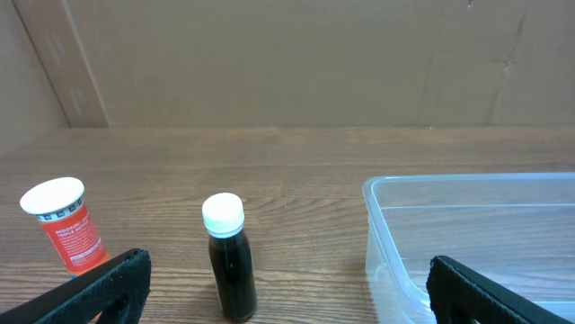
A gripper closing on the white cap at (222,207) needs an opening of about 3 cm.
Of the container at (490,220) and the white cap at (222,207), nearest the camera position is the white cap.
